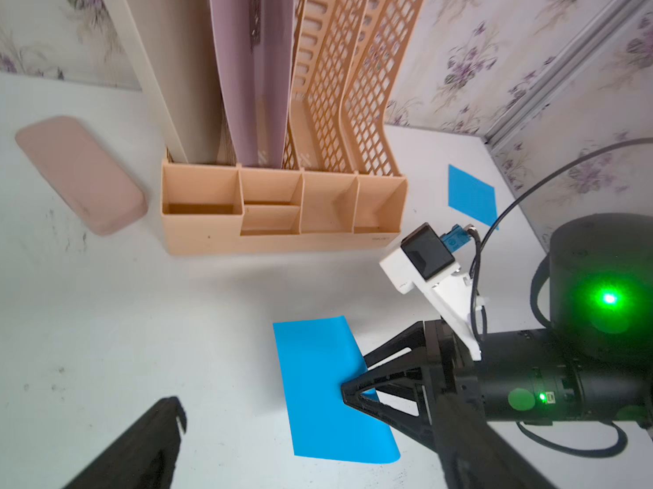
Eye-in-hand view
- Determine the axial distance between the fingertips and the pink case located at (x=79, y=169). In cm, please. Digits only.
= 29.5
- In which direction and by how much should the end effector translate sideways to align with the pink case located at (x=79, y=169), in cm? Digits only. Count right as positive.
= -28.0
